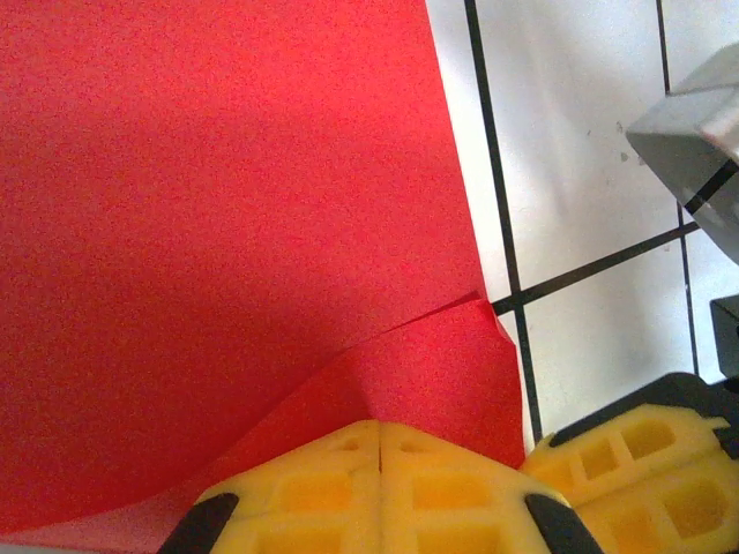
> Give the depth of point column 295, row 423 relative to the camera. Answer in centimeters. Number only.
8.6
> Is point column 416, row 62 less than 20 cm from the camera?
Yep.
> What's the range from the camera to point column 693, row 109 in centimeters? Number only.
7.5
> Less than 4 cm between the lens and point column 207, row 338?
Nope.
